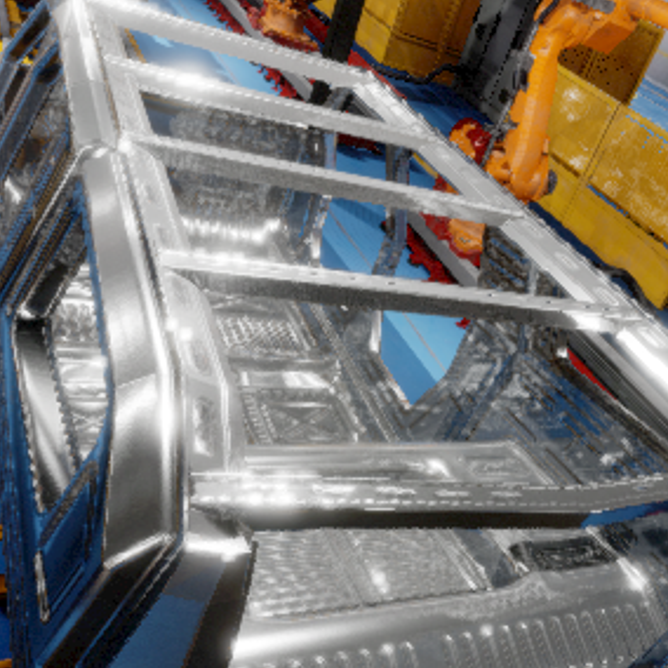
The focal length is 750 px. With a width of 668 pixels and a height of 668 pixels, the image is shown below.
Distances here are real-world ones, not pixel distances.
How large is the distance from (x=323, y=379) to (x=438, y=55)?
457 inches

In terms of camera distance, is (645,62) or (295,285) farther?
(645,62)

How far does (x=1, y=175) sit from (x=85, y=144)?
4.17 feet

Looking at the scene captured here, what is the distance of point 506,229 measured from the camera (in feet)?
8.31

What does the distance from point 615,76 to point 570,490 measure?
1088 centimetres

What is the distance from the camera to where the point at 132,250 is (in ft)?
5.07

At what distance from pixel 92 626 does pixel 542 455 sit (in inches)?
77.0

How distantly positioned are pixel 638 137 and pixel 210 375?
8278mm

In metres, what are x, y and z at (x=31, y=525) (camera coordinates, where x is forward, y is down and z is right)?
(1.30, 0.33, -0.50)

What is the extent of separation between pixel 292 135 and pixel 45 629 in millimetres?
3955

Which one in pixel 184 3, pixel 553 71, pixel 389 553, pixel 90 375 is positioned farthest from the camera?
pixel 184 3

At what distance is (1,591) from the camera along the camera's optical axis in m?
2.81

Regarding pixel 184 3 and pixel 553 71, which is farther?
pixel 184 3

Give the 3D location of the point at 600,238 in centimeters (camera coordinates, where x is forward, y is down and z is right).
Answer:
(876, -107, 317)

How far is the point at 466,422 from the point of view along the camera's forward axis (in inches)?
123

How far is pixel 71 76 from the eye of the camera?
2354mm

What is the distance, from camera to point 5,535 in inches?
64.2

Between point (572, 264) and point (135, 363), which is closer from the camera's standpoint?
point (135, 363)

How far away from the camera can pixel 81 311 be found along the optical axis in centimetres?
404

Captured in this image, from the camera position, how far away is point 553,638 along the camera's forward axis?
6.31 feet

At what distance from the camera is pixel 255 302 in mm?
4657

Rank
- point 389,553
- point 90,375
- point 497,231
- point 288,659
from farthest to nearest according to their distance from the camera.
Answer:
point 90,375 > point 497,231 > point 389,553 > point 288,659

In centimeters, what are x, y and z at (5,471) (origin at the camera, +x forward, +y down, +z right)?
(166, 31, -69)
